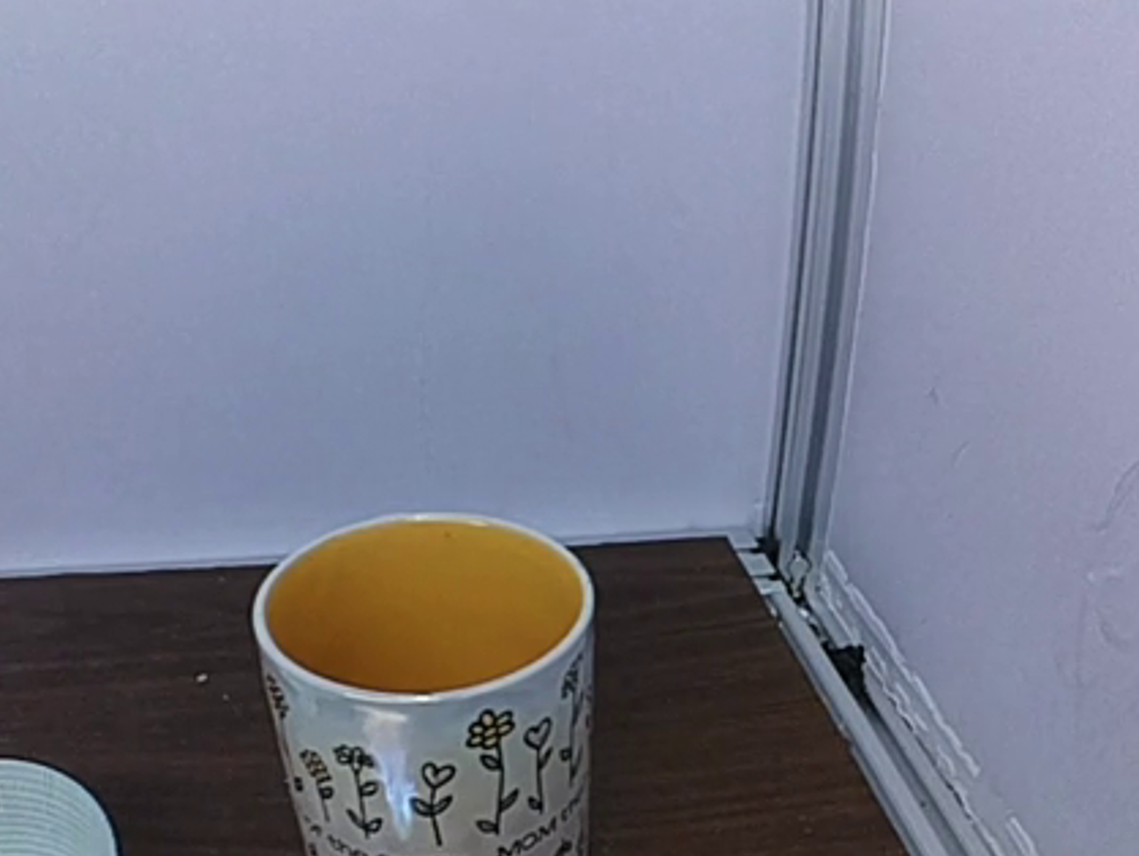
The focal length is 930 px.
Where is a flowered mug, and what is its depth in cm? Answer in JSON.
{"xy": [423, 642], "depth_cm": 27.4}
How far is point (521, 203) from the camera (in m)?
0.441
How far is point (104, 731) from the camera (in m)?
0.344
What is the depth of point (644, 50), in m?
0.416
